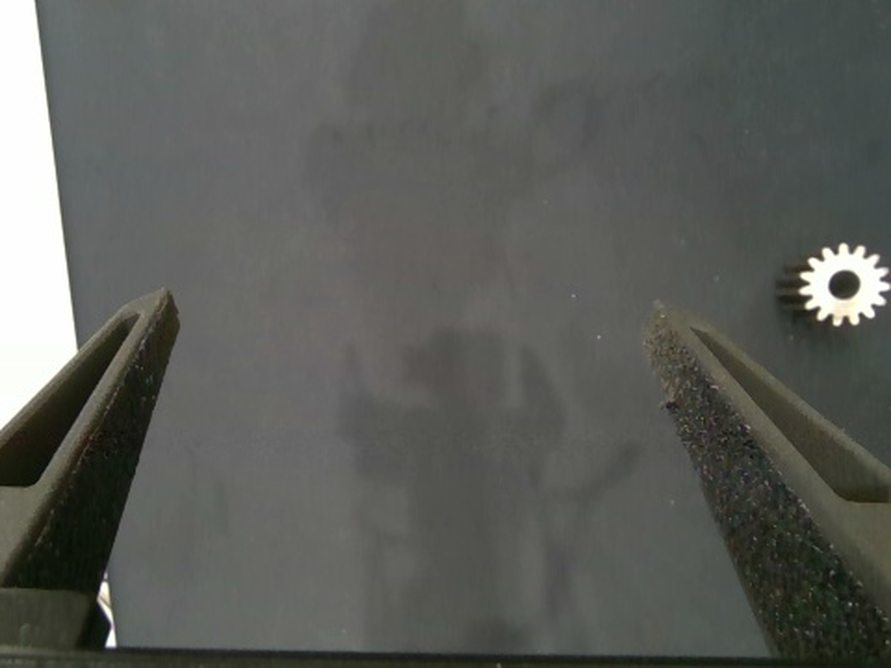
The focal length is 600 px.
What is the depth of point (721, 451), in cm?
9.9
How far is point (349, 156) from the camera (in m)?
0.377
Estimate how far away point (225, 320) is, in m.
0.393
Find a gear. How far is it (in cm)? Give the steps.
Position in the image: (832, 286)
Edges: (817, 319), (854, 249)
Size in the image = √((854 - 817)² + (319 - 249)²) = 79 px
Physical size ≈ 4.1 cm
Depth = focal length · physical size / size in the image = 600 · 4.1 / 79 = 31.1 cm
